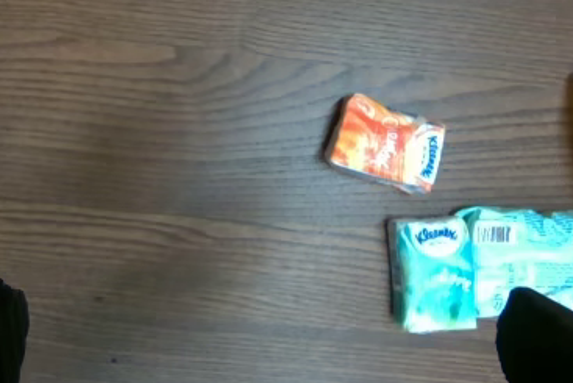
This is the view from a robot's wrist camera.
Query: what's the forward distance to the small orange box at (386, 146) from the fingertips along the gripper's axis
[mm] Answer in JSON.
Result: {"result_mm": 237}
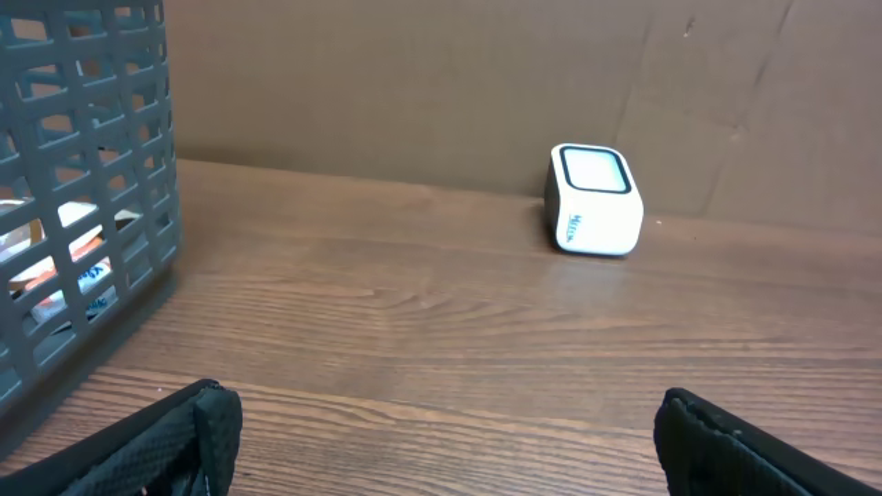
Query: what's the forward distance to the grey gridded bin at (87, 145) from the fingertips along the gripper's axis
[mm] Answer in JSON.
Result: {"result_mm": 169}
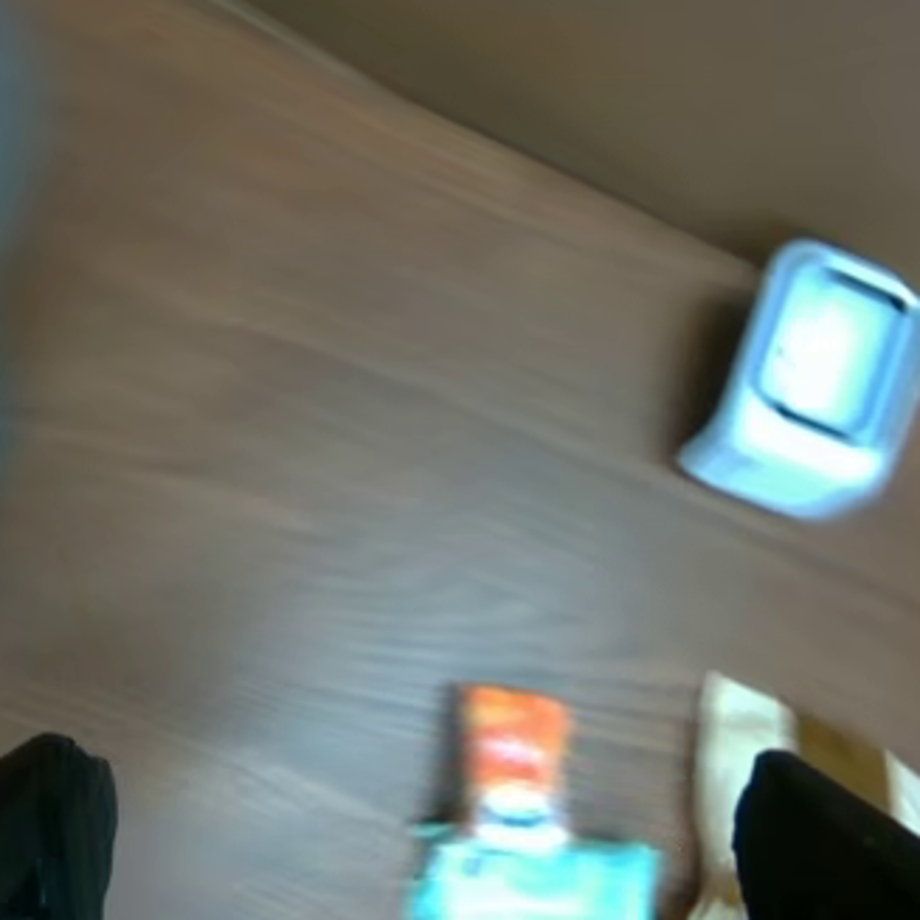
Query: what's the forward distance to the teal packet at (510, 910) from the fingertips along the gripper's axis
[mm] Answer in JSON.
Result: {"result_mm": 229}
